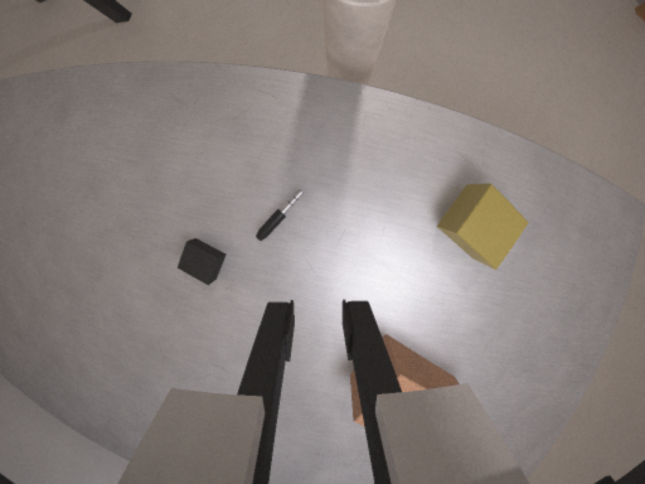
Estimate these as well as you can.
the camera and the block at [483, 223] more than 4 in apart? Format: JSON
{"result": true}
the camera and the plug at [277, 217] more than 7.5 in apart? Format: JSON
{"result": true}
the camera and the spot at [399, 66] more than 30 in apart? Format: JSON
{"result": true}
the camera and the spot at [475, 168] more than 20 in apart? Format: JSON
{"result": false}
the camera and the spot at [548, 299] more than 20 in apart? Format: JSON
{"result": false}
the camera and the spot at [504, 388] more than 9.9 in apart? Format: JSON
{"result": true}
